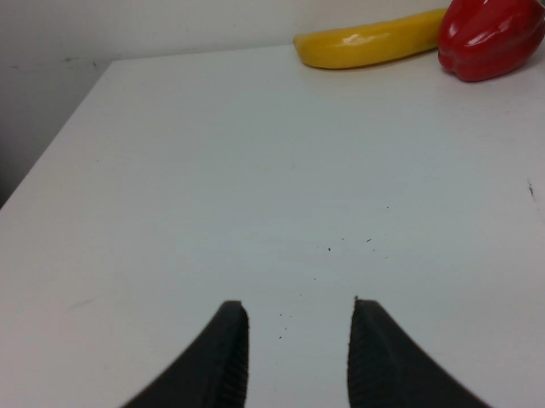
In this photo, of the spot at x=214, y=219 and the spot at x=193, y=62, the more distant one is the spot at x=193, y=62.
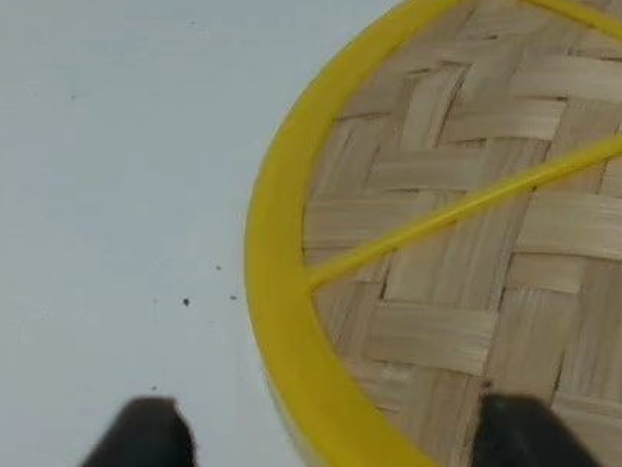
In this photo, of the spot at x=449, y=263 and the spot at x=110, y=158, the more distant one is the spot at x=110, y=158.
